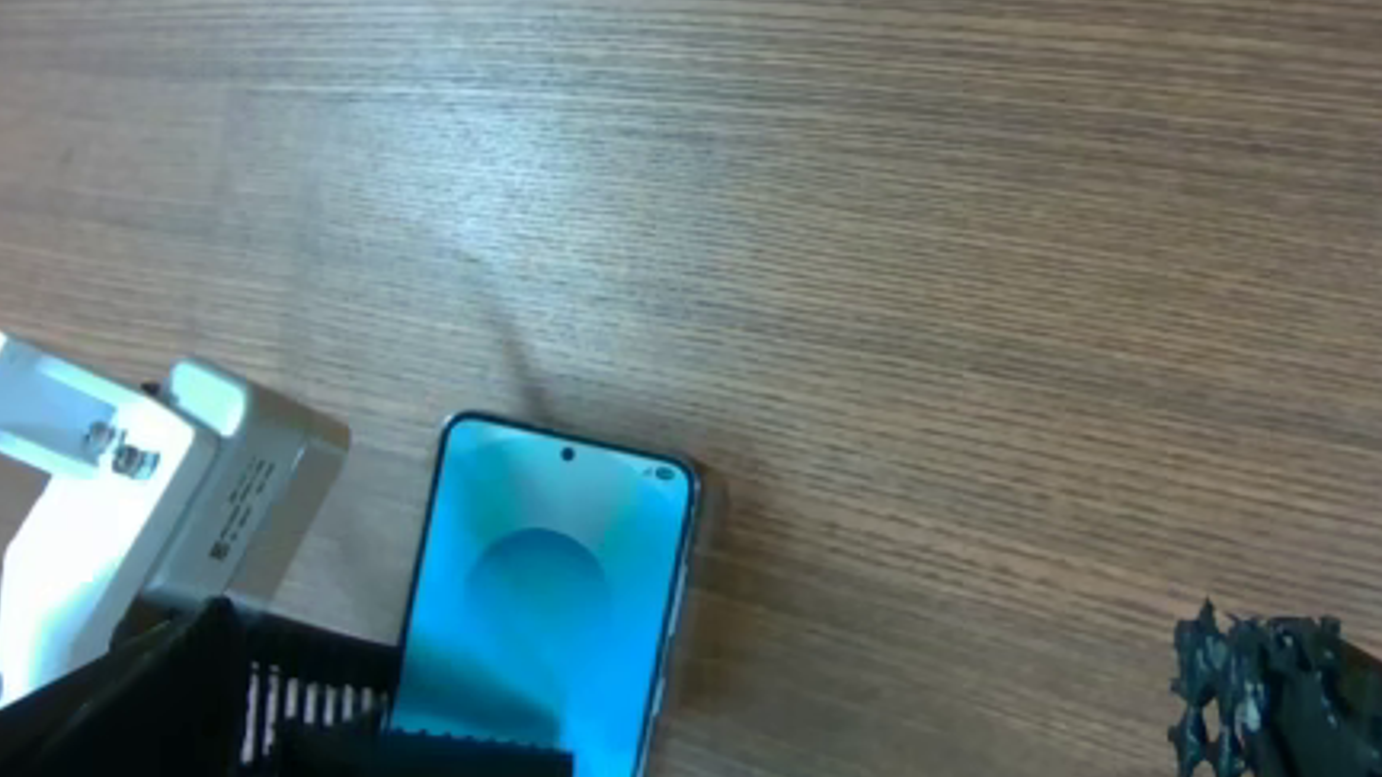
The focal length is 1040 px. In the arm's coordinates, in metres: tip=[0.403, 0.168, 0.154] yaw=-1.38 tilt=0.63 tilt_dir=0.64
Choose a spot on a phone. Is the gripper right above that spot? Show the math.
Phone: at (548, 586)
Spot straight below the gripper: (953, 516)
Error right in the picture ≈ -0.100 m
Error up in the picture ≈ -0.020 m
Picture right, in the arm's axes = (cos(yaw), sin(yaw)) = (cos(-1.38), sin(-1.38)) = (0.190, -0.982)
Picture up, in the arm's axes = (-sin(yaw), cos(yaw)) = (0.982, 0.190)
Move = error right * picture right + error up * picture up = -0.100 * (0.190, -0.982) + (-0.020) * (0.982, 0.190) = (-0.039, 0.094) m
New position = tip + move = (0.403, 0.168) + (-0.039, 0.094) = (0.364, 0.262) m
Distance to move = sqrt((-0.039)^2 + 0.094^2) = 0.102 m
Lined up (within 0.02 m)? 0.102 >= 0.02, so no
